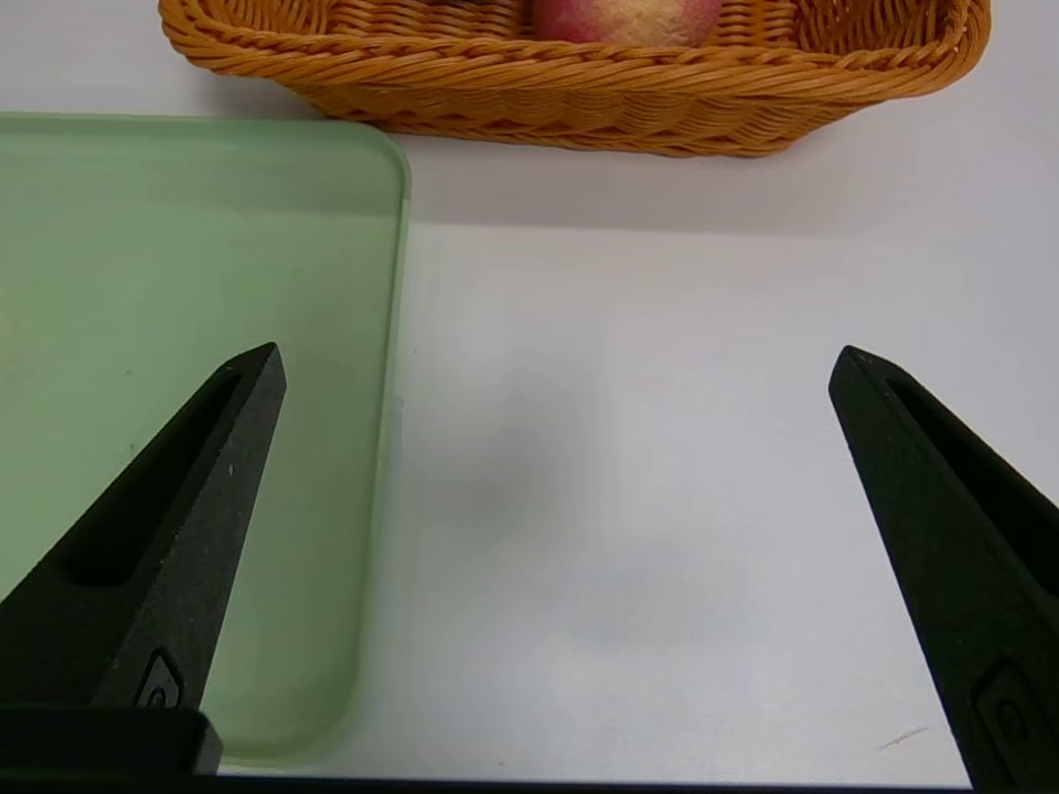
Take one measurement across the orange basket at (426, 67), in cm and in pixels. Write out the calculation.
True span ≈ 24.7 cm
Edges: (263, 78), (959, 78)
Span in pixels = 959 - 263 = 696 px
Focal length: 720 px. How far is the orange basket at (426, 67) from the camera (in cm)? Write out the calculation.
Distance from the camera = focal length * true span / span in pixels = 720 * 24.7 / 696 = 25.6 cm
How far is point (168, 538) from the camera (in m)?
0.084
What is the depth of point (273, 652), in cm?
27.4
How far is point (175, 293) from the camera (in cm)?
32.5
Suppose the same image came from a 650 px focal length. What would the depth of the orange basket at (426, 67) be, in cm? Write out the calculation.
Distance from the camera = focal length * true span / span in pixels = 650 * 24.7 / 696 = 23.1 cm
